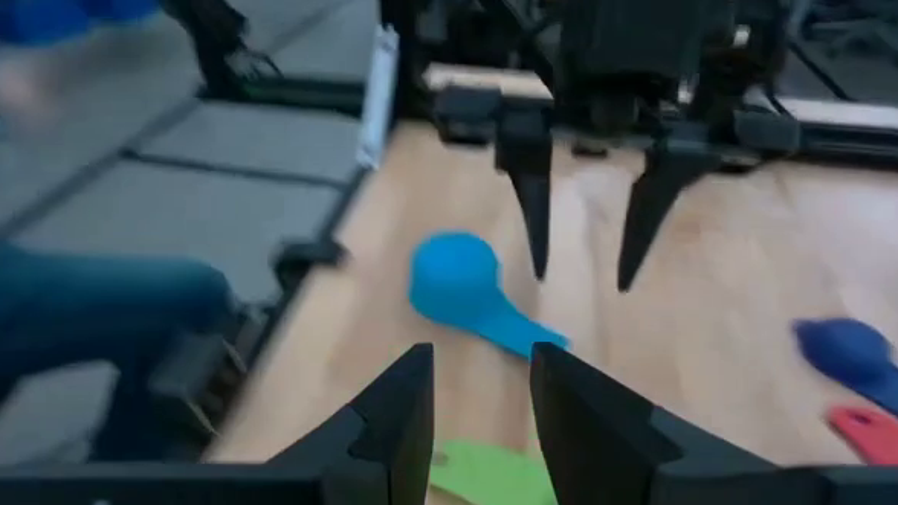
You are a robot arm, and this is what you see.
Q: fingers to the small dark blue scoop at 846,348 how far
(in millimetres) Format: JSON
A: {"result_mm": 342}
